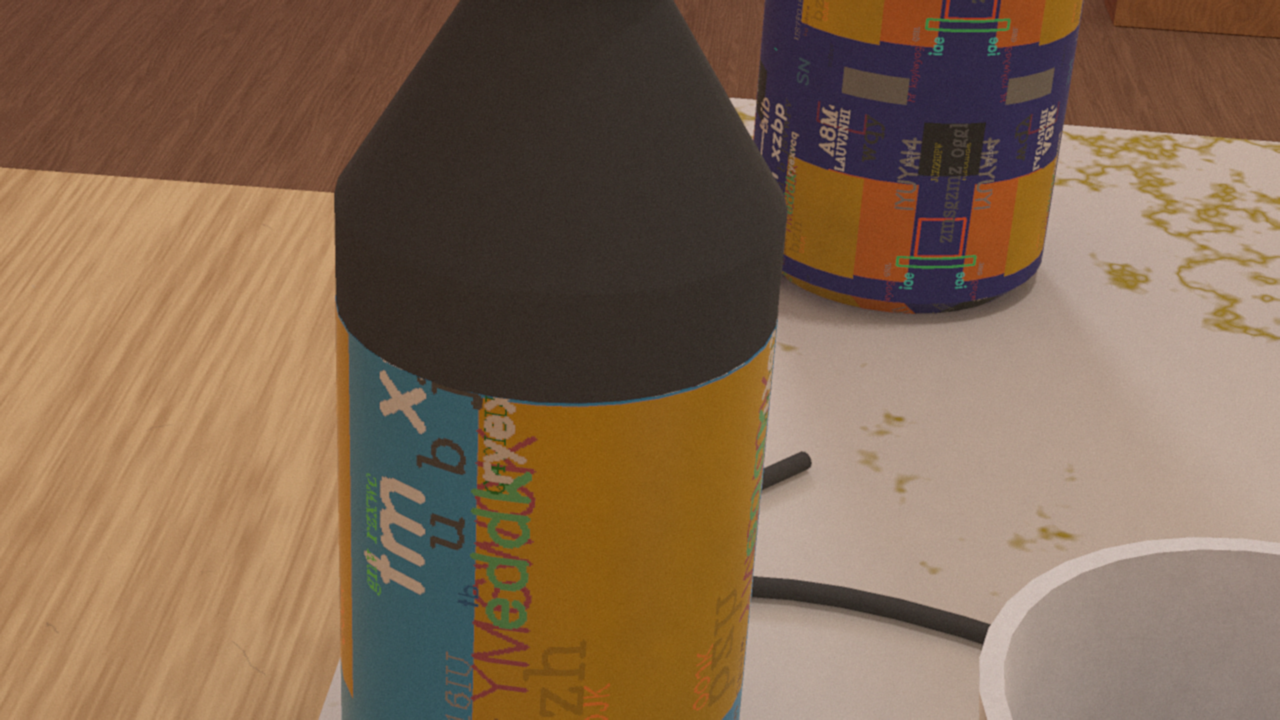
Q: Camera distance of the spot at pixel column 881, row 281 in cm? Roughly is fine. Number only.
A: 55
Q: Quick check: how far is the spot at pixel column 127, row 418 from the spot at pixel column 126, row 535 in cm? Roughly is fine. Number only.
A: 5
Q: Give me the range from the camera to the spot at pixel column 590, row 19. Measure in cm. Roughly is fine. Number only.
A: 29
Q: Give an estimate of the distance between the spot at pixel column 881, row 281 and the spot at pixel column 412, row 674. Measure in cm. Roughly is fine. Number only.
A: 26
